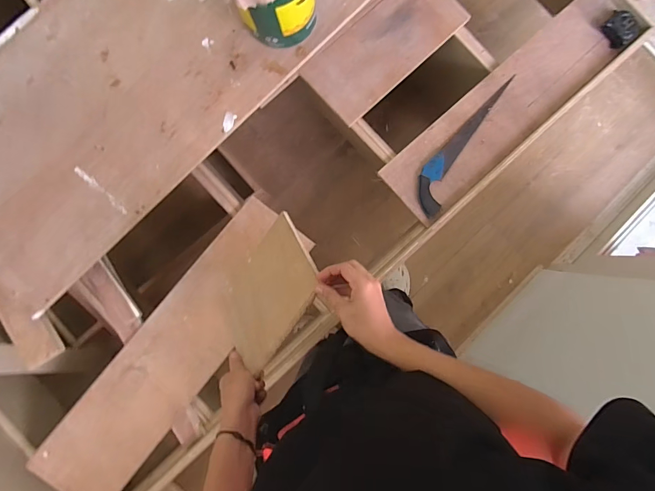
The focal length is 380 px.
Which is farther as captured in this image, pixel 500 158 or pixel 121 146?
pixel 500 158

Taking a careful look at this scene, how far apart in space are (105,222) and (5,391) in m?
0.54

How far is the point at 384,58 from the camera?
0.99 meters

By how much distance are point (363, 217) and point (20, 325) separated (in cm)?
102.9

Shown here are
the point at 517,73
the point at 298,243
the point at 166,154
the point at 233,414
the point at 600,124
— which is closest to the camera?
the point at 233,414

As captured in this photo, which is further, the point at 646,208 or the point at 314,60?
the point at 646,208

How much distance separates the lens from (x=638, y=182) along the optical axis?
136.9 cm

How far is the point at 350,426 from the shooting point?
388 millimetres

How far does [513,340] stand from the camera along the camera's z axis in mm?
1117

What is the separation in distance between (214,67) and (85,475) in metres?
0.98

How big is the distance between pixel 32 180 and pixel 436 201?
0.93 meters

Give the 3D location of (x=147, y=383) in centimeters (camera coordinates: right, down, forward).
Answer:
(-42.3, 32.6, 98.4)

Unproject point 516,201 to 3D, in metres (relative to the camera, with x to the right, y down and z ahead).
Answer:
(0.750, -0.176, 1.406)

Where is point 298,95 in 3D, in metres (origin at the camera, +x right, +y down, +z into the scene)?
(-0.100, -0.548, 1.346)

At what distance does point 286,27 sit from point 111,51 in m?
0.40

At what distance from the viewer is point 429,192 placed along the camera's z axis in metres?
0.97

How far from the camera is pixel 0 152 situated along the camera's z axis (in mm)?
872

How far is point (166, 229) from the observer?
1.37m

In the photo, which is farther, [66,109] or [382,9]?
[382,9]

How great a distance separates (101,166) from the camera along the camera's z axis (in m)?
0.86

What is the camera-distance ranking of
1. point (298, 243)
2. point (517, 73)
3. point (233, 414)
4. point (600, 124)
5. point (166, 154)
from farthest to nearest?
point (600, 124), point (517, 73), point (166, 154), point (298, 243), point (233, 414)

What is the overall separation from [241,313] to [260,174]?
86.4 cm

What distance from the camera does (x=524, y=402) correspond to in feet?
1.24
